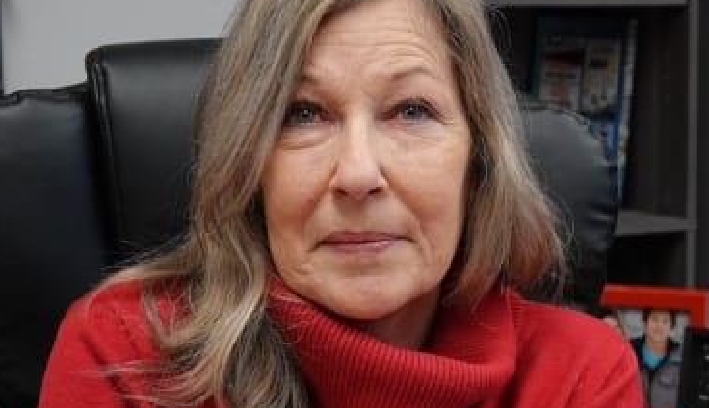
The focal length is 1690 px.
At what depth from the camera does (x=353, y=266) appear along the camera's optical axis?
1316mm

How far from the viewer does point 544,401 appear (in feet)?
4.56

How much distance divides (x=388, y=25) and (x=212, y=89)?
0.50 ft

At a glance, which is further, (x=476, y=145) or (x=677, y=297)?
(x=677, y=297)

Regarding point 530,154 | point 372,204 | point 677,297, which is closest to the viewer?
point 372,204

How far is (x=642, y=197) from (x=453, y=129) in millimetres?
1553

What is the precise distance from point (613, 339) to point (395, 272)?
235mm

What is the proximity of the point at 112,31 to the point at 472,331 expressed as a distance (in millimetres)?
1082

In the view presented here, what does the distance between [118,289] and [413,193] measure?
0.86ft

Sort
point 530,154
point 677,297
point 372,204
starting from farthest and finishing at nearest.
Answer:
point 677,297 → point 530,154 → point 372,204

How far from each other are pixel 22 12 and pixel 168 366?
1083 millimetres

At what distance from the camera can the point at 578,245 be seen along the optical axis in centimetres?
166

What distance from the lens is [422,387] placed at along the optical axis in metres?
1.32

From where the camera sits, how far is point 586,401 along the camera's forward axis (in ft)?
4.56

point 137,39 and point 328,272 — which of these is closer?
point 328,272

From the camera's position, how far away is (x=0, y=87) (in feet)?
7.55

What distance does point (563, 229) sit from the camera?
1.64 metres

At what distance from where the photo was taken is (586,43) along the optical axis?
9.44ft

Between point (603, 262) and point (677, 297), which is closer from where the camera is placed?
point (603, 262)

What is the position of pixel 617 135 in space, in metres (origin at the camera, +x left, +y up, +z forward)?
(-0.45, 0.12, 2.85)

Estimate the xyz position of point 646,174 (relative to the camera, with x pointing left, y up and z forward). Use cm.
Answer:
(-50, 5, 285)

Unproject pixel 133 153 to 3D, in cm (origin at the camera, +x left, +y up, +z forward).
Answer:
(20, 5, 154)

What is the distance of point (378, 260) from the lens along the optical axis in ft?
4.32
